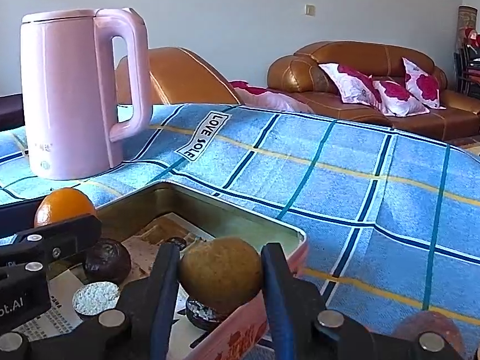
Prompt: I'd like the distance from the camera to the orange near <65, 204>.
A. 15.2 inches
B. 6.9 inches
Response: B. 6.9 inches

Prompt: Would you say the brown-green round fruit near <220, 272> or the blue checked cloth is farther from the camera?
A. the blue checked cloth
B. the brown-green round fruit
Response: A. the blue checked cloth

Prompt: Compute the norm of the vector from the brown-green round fruit near <220, 272> to the orange near <65, 204>.
A. 12.6 inches
B. 2.6 inches
C. 7.4 inches
D. 4.4 inches
Response: D. 4.4 inches

Prompt: Does the brown-green round fruit near <220, 272> fit in 3 inches of space side to side?
A. Yes
B. No
Response: A. Yes

